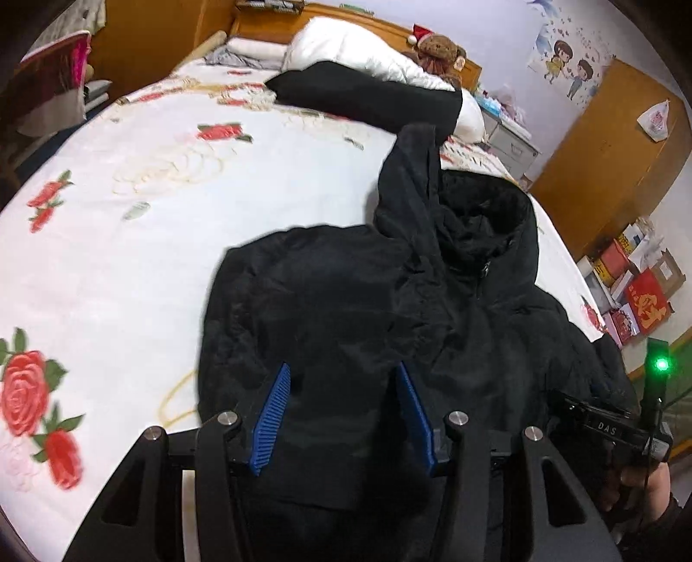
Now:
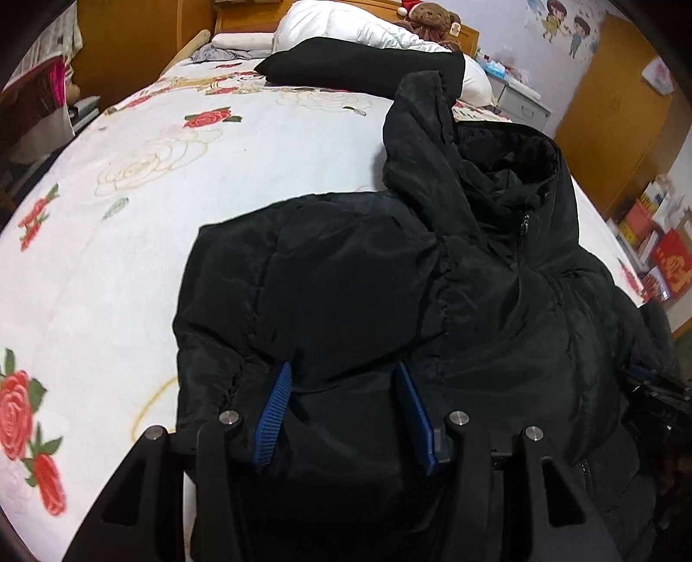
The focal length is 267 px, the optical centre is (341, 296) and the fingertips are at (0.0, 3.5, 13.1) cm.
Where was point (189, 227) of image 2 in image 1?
[209, 243]
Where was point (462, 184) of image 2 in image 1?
[437, 234]
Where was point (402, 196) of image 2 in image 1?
[386, 236]
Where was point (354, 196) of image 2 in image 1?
[348, 230]
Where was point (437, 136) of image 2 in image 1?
[423, 189]
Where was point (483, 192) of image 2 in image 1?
[454, 239]
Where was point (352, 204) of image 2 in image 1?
[346, 237]
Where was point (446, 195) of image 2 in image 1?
[422, 242]
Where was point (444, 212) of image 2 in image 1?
[419, 256]
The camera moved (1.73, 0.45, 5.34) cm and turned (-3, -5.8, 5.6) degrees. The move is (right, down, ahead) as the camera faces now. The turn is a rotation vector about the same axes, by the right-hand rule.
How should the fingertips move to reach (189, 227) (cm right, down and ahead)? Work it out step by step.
In image 1: (209, 243)
Lens distortion: too large to triangulate
Estimated depth ≈ 19.5 cm
Right of the camera ≈ -13.0 cm
Down from the camera ≈ -5.9 cm
From the fingertips = (right, down, depth) - fingertips = (-13.0, -5.9, 19.5) - (0.0, 3.5, 13.1) = (-13.0, -9.4, 6.4) cm
Is that point where the fingertips would close? no
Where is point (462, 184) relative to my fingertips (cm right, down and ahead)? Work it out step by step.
In image 1: (437, 234)
Lens distortion: too large to triangulate
Estimated depth ≈ 20.5 cm
Right of the camera ≈ 10.8 cm
Down from the camera ≈ -10.0 cm
From the fingertips = (right, down, depth) - fingertips = (10.8, -10.0, 20.5) - (0.0, 3.5, 13.1) = (10.8, -13.5, 7.4) cm
Is that point where the fingertips would close? no
